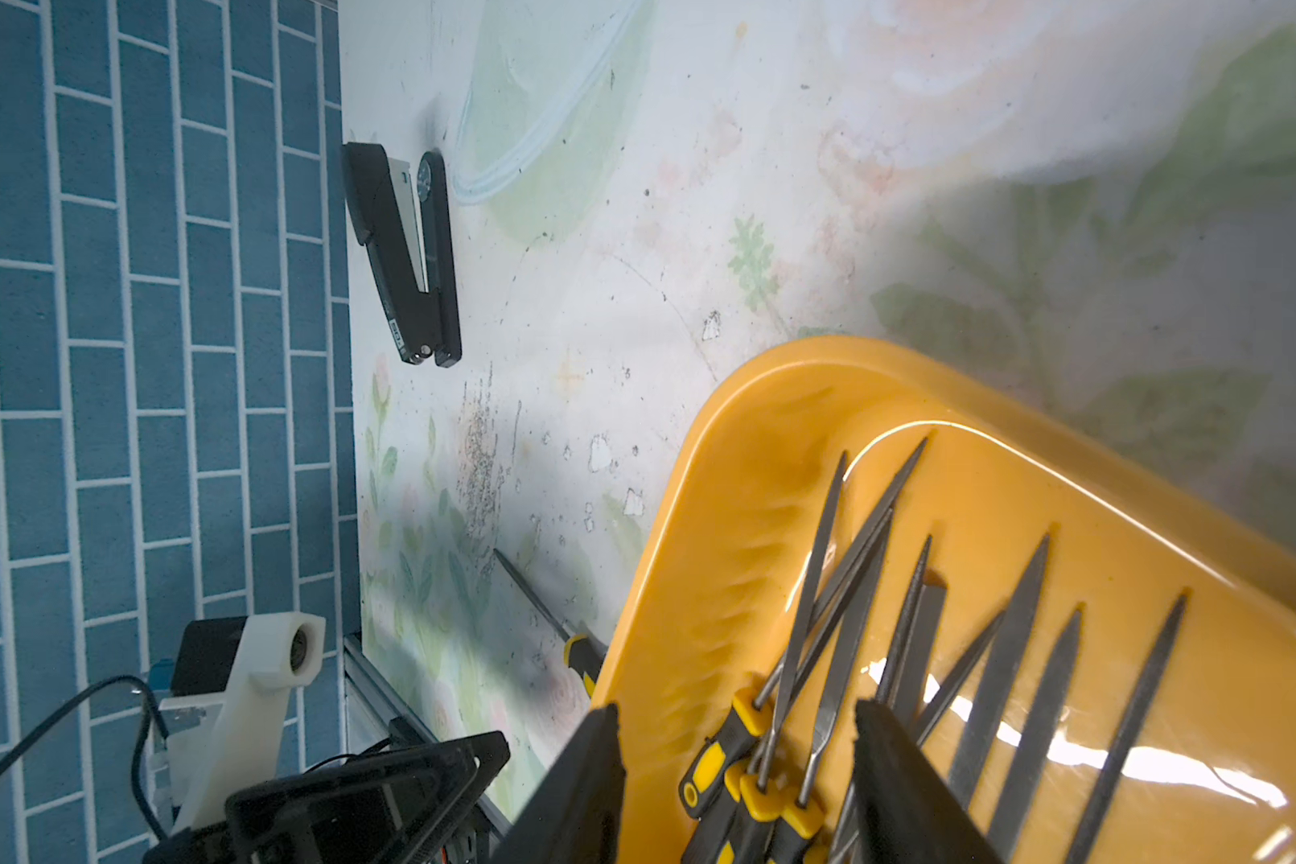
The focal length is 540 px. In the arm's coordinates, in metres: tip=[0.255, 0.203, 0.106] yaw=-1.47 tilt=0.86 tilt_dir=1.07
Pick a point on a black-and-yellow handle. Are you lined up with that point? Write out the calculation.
Black-and-yellow handle: at (744, 727)
Spot straight below the gripper: (939, 595)
Offset right in the image ≈ -0.067 m
Offset up in the image ≈ -0.061 m
Image right, in the arm's axes = (cos(yaw), sin(yaw)) = (cos(-1.47), sin(-1.47)) = (0.101, -0.995)
Image up, in the arm's axes = (-sin(yaw), cos(yaw)) = (0.995, 0.101)
Move = offset right × image right + offset up × image up = -0.067 × (0.101, -0.995) + (-0.061) × (0.995, 0.101) = (-0.067, 0.061) m
Goal = tip + move = (0.255, 0.203) + (-0.067, 0.061) = (0.188, 0.264) m
Length of the move = √((-0.067)² + 0.061²) = 0.091 m
Lined up (within 0.02 m)? 0.091 ≥ 0.02, so no
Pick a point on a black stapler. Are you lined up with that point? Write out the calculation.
Black stapler: at (406, 237)
Spot straight below the gripper: (939, 595)
Offset right in the image ≈ -0.375 m
Offset up in the image ≈ 0.164 m
Image right, in the arm's axes = (cos(yaw), sin(yaw)) = (cos(-1.47), sin(-1.47)) = (0.101, -0.995)
Image up, in the arm's axes = (-sin(yaw), cos(yaw)) = (0.995, 0.101)
Move = offset right × image right + offset up × image up = -0.375 × (0.101, -0.995) + 0.164 × (0.995, 0.101) = (0.125, 0.390) m
Goal = tip + move = (0.255, 0.203) + (0.125, 0.390) = (0.380, 0.593) m
Length of the move = √(0.125² + 0.390²) = 0.410 m
Lined up (within 0.02 m)? 0.410 ≥ 0.02, so no
